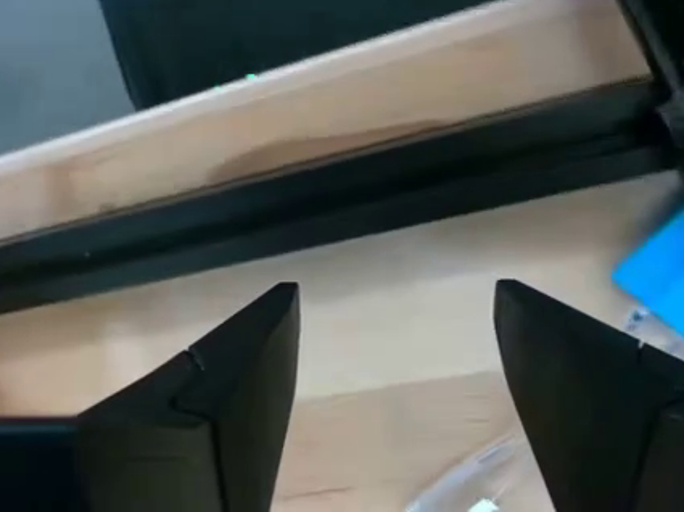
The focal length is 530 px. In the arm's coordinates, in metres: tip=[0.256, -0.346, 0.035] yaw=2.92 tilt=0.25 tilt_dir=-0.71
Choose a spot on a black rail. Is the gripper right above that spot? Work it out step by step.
Black rail: pixel (327, 197)
Spot straight below the gripper: (427, 252)
Gap right in the picture: about -0.023 m
Gap up in the picture: about 0.018 m
Picture right, in the arm's axes = (cos(yaw), sin(yaw)) = (cos(2.92), sin(2.92)) = (-0.976, 0.220)
Picture up, in the arm's axes = (-sin(yaw), cos(yaw)) = (-0.220, -0.976)
Move = gap right * picture right + gap up * picture up = -0.023 * (-0.976, 0.220) + 0.018 * (-0.220, -0.976) = (0.018, -0.023) m
Goal = tip + move = (0.256, -0.346) + (0.018, -0.023) = (0.274, -0.369) m
Distance to move = sqrt(0.018^2 + (-0.023)^2) = 0.029 m
Lined up (within 0.02 m)? 0.029 >= 0.02, so no
